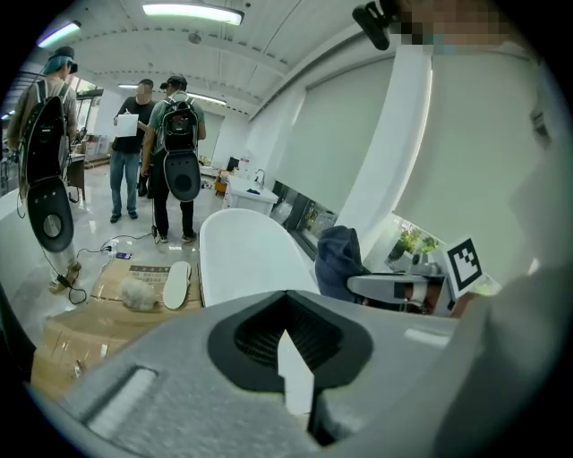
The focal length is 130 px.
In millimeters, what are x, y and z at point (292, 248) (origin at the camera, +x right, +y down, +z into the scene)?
(49, 156, 1037)

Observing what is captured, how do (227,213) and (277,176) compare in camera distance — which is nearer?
(227,213)

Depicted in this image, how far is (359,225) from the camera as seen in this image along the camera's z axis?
668 mm

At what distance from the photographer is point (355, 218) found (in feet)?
2.26

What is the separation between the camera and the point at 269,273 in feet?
3.62

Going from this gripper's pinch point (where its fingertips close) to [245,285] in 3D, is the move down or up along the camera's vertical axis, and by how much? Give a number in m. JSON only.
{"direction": "down", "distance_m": 0.430}

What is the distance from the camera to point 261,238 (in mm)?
1154

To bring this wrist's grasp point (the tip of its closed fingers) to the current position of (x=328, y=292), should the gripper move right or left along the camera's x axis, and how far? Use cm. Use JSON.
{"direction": "right", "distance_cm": 5.2}

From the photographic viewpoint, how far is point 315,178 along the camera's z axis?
4.109 ft

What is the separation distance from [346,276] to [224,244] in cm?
97.5

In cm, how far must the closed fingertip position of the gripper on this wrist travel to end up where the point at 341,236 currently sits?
11.2

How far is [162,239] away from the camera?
1.24 m

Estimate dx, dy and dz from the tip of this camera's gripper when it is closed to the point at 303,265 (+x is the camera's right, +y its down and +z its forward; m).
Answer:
(0.116, 0.201, 0.794)

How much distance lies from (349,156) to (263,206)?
0.95 metres

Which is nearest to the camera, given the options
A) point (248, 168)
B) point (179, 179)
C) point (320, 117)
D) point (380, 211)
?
point (380, 211)

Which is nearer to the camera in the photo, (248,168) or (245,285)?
(245,285)

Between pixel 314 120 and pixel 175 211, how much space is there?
2.50 m

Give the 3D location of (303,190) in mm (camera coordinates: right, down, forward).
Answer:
(181, -396, 1394)

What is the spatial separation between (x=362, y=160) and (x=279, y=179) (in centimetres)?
124.4

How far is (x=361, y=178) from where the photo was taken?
0.68 m

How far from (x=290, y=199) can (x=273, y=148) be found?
83.2cm

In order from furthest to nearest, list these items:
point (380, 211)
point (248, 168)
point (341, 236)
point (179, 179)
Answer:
point (248, 168) → point (179, 179) → point (380, 211) → point (341, 236)

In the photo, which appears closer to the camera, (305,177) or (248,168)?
(305,177)

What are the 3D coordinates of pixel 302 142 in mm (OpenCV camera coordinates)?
(204, -1080, 1530)

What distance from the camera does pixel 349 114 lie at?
95.5 cm

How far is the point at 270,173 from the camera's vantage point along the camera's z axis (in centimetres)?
202.5

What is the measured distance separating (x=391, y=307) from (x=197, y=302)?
0.67 metres
